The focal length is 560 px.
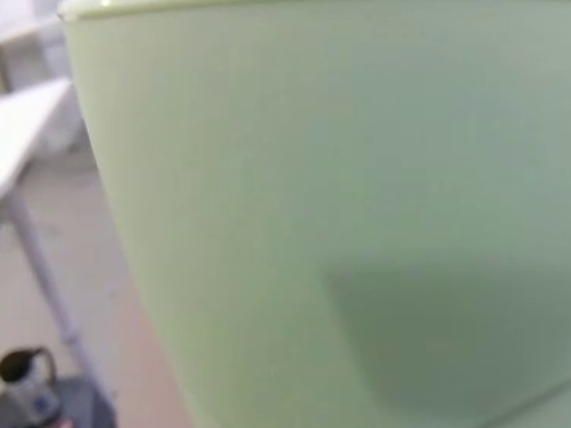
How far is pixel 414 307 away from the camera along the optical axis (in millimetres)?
61

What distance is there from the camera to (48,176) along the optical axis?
3.117m

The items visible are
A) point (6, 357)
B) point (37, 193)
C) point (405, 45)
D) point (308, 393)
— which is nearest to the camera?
point (405, 45)

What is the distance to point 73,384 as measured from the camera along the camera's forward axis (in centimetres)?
98.9

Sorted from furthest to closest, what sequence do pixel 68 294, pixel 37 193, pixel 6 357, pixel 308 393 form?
pixel 37 193 → pixel 68 294 → pixel 6 357 → pixel 308 393

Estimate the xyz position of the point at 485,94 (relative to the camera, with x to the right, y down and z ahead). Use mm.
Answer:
(19, -12, 50)

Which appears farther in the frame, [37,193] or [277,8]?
[37,193]

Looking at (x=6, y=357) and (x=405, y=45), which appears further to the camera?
(x=6, y=357)

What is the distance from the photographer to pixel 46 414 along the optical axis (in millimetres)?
897

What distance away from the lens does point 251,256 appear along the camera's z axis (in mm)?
62

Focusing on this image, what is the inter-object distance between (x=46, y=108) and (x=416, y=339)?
1.035 metres

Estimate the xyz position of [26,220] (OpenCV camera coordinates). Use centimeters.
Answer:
(-46.1, 0.7, 93.5)

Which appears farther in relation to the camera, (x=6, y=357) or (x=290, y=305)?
(x=6, y=357)

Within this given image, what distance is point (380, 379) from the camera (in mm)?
66

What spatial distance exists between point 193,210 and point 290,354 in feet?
0.069

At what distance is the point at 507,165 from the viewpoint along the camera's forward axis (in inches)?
2.11

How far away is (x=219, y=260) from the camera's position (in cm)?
6.4

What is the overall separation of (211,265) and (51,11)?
3883 mm

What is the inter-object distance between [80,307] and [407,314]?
203.3 centimetres

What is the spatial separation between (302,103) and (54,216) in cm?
282.9

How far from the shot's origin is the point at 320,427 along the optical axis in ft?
0.235

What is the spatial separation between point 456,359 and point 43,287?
109.3 centimetres

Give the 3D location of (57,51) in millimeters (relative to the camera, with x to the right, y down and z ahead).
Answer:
(-1423, -1009, 3223)
